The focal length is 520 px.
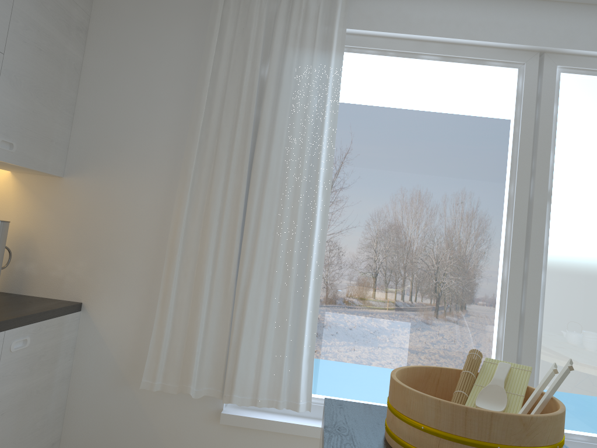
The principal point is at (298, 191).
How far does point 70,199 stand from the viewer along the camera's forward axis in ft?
8.50

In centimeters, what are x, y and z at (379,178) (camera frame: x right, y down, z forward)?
(41, -6, 261)

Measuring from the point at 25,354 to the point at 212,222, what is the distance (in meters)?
0.94

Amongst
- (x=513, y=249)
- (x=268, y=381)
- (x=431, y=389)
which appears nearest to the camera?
(x=431, y=389)

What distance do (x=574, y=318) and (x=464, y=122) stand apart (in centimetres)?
108

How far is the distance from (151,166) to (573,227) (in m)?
2.11

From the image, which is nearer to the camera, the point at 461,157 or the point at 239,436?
the point at 239,436

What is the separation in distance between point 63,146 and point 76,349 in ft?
3.27

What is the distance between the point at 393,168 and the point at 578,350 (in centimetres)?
124

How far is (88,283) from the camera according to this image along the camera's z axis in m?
2.54

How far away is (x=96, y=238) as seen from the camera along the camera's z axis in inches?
101

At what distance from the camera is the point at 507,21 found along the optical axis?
2564 millimetres

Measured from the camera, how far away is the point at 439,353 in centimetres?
250

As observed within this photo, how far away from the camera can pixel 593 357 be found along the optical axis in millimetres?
2461

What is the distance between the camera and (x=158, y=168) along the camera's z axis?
2582 millimetres

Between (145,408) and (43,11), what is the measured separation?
188cm

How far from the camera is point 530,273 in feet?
8.16

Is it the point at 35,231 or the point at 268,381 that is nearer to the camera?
the point at 268,381

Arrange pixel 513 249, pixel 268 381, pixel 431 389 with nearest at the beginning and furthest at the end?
pixel 431 389 < pixel 268 381 < pixel 513 249

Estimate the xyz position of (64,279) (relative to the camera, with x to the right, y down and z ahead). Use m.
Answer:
(-1.16, 0.44, 2.55)

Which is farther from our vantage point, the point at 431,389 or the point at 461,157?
the point at 461,157

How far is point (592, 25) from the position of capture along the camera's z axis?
2.54 metres

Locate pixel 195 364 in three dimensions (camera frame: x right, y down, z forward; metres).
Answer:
(-0.47, 0.78, 2.34)
